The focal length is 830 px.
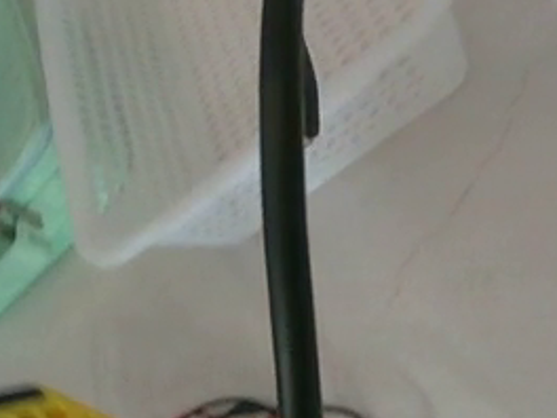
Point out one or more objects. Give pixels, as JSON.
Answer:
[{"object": "black cable", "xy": [290, 203]}]

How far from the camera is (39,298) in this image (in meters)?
0.659

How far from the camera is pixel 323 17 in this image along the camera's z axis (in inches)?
21.68

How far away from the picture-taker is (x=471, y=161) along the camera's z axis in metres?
0.456

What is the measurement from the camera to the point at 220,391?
51.4 centimetres

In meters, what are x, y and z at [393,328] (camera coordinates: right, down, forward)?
(0.063, 0.065, 0.453)

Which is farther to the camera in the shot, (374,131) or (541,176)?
(374,131)

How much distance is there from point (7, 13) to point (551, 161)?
44.5cm

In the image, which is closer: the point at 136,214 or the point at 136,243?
the point at 136,243

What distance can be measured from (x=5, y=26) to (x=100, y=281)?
8.54 inches

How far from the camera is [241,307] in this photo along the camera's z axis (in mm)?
525

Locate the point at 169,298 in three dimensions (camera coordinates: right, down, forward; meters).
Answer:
(-0.074, 0.061, 0.567)

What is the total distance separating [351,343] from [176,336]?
5.45 inches

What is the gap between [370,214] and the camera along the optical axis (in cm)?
48.6

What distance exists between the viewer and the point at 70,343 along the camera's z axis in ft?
2.022

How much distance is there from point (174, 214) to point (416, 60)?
147mm

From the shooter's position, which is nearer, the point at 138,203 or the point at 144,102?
the point at 138,203

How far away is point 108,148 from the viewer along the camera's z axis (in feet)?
1.745
